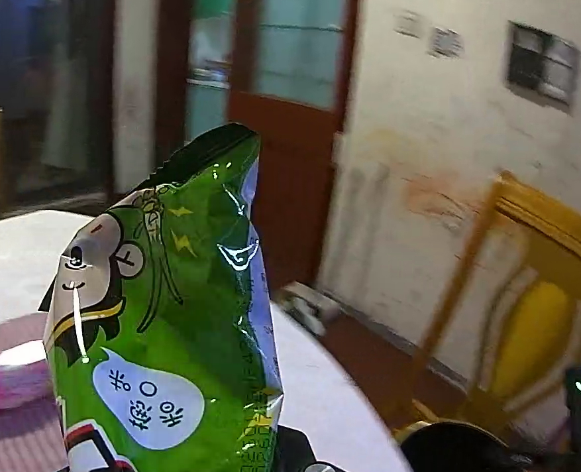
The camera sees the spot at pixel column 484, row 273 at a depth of 1.45 metres.
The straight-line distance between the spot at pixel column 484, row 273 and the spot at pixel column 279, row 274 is 1.10 metres.
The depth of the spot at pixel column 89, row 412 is 0.06 metres.
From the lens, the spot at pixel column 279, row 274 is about 2.18 metres away.
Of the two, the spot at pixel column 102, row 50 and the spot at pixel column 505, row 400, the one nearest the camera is the spot at pixel column 505, row 400.
